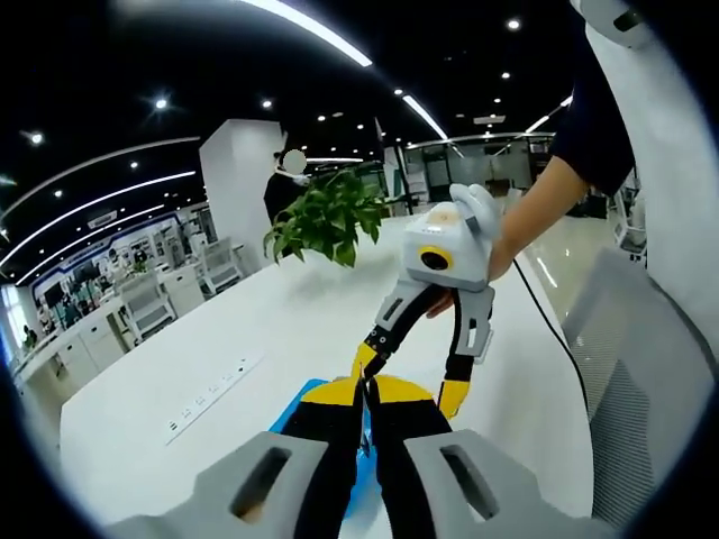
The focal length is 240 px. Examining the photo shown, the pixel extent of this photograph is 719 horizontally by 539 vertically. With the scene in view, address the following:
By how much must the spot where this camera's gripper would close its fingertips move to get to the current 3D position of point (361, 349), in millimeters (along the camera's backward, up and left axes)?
(-103, -18, 7)

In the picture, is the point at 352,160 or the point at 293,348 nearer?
the point at 293,348

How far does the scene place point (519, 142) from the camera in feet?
14.140

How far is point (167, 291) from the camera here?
6.001ft

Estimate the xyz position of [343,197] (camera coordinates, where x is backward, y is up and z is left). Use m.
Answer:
(-0.707, 0.226, 0.066)

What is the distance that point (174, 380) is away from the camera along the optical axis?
378 mm

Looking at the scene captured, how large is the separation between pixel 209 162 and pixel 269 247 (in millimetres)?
3480

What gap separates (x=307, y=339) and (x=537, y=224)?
0.470 meters

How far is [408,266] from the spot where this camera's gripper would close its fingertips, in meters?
0.121

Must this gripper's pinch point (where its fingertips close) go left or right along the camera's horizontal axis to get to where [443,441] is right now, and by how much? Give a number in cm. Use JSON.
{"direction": "right", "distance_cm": 1.9}

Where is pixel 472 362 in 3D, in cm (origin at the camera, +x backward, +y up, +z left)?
(-17.1, -7.6, -8.9)

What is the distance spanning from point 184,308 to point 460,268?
2.741m

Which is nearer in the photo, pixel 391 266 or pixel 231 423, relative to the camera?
pixel 231 423

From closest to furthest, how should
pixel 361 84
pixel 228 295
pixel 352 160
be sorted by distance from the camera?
1. pixel 228 295
2. pixel 361 84
3. pixel 352 160

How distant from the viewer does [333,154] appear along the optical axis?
507.0 cm

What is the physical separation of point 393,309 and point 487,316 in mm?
89

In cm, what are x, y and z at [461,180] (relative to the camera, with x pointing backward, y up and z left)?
(-523.7, 223.1, -238.9)

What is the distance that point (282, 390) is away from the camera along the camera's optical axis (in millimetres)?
349

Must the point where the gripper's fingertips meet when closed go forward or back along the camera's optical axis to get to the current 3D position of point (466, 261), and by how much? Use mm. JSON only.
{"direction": "forward", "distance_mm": 56}

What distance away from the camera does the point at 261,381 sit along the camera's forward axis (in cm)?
37.7

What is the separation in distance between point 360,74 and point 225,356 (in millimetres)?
3779

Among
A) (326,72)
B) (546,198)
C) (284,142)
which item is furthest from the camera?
(284,142)

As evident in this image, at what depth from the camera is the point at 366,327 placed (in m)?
0.496

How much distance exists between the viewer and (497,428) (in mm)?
204

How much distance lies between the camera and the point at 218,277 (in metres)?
2.466

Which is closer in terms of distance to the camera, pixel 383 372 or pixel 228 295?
pixel 383 372

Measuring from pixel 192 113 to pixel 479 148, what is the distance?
5.985 m
